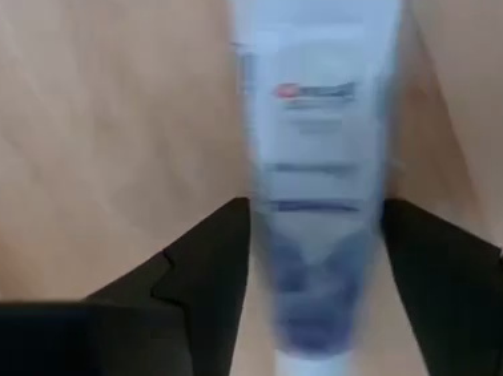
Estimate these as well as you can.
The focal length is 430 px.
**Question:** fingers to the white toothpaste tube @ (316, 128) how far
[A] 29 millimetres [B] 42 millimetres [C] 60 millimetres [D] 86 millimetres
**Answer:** [A] 29 millimetres

